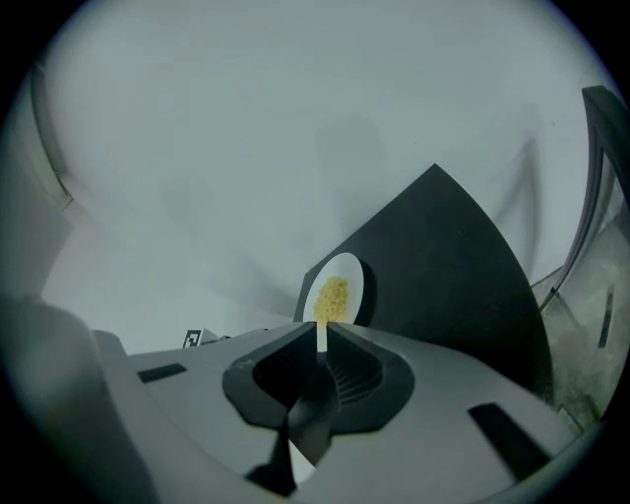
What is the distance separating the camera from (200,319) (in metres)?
0.478

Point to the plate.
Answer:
(336, 291)

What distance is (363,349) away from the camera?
0.064m

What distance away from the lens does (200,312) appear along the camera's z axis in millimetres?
486
